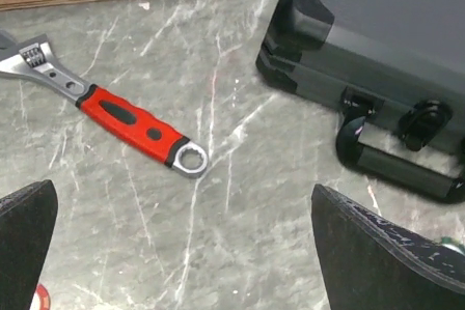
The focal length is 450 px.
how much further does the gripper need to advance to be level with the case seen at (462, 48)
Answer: Approx. 9.0 inches
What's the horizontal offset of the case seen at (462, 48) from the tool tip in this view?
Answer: Right by 9.1 inches
